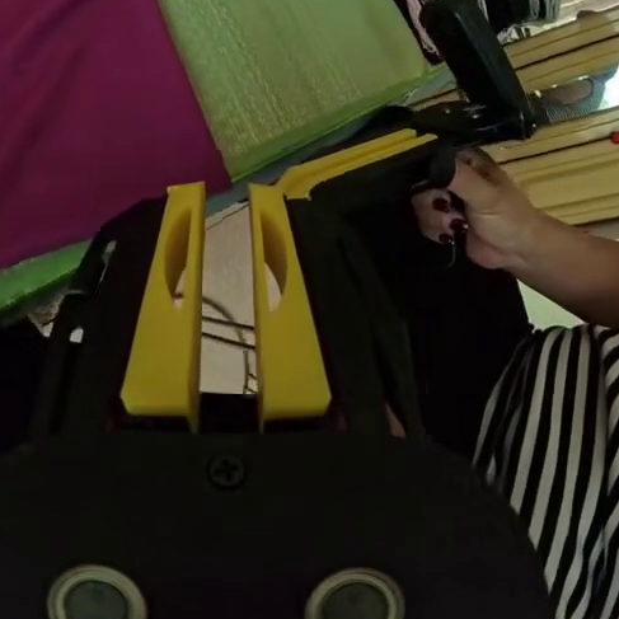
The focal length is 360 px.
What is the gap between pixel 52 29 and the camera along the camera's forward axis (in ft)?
0.705

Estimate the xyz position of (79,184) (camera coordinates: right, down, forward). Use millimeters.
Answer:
(-217, -109, 275)

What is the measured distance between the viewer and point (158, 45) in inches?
11.98

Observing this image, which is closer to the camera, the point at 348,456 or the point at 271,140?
the point at 348,456

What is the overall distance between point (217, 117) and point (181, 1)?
0.594 feet

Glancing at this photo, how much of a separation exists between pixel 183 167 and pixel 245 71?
204mm

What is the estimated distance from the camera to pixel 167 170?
1.102 feet

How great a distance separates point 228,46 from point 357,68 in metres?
0.345

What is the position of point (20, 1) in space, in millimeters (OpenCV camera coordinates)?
(-280, -289, 177)

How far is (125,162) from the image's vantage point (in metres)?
0.304

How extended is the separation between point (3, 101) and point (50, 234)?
141 mm

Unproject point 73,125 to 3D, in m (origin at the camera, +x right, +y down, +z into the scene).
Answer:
(-0.227, -0.169, 0.259)

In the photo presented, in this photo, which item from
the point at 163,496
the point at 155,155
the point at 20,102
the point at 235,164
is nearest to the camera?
the point at 163,496

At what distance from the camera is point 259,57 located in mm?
439

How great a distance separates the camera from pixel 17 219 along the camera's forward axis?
0.239m

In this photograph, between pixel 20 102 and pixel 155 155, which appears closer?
pixel 20 102

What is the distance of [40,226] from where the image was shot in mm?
256

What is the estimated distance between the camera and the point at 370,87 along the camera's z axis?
65.9 cm

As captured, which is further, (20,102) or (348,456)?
(20,102)

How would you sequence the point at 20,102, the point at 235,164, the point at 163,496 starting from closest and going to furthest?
the point at 163,496 → the point at 20,102 → the point at 235,164

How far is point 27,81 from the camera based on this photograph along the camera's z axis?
0.704 feet

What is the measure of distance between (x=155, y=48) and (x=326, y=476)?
0.438 m

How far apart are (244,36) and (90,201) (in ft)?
1.160
